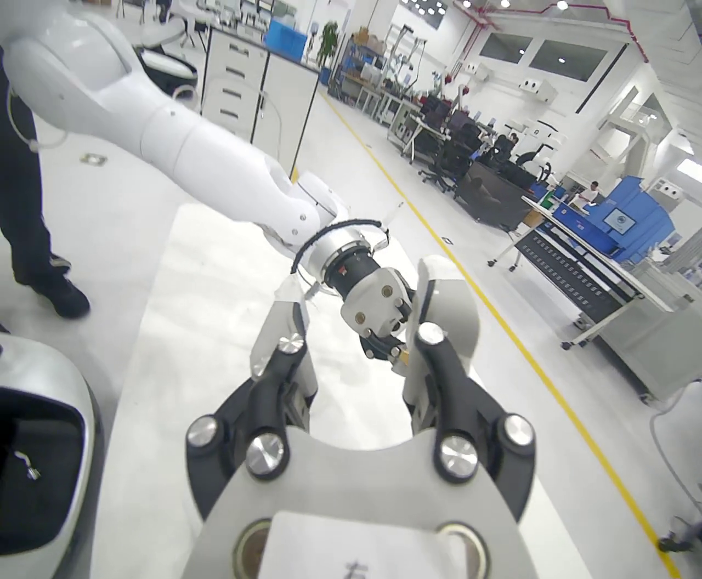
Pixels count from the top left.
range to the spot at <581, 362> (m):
2.12
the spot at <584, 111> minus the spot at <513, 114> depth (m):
-1.03
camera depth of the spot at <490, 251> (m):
3.34
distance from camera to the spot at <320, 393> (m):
0.39
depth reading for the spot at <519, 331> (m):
2.10
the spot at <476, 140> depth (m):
4.49
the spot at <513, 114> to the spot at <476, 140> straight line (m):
2.36
